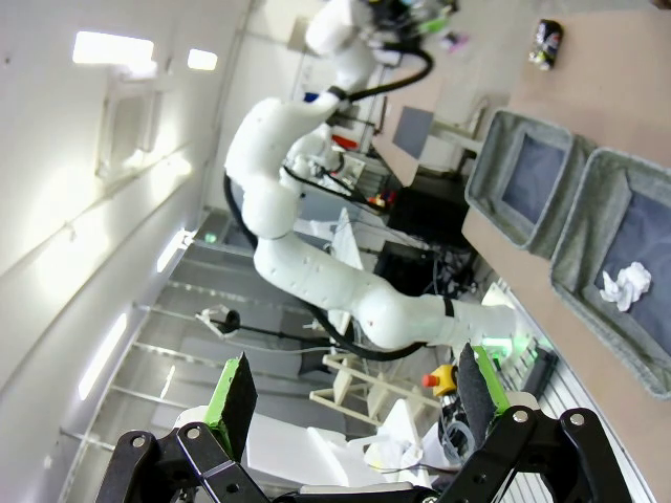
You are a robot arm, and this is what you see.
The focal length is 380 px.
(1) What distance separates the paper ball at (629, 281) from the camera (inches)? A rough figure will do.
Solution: Estimated at 16 in.
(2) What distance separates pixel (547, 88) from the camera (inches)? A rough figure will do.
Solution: Estimated at 26 in.
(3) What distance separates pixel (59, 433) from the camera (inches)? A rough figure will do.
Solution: Estimated at 83 in.
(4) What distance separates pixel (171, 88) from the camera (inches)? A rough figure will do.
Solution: Estimated at 130 in.
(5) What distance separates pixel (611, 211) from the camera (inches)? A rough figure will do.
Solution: Estimated at 18 in.
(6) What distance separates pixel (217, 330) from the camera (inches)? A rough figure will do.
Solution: Estimated at 84 in.
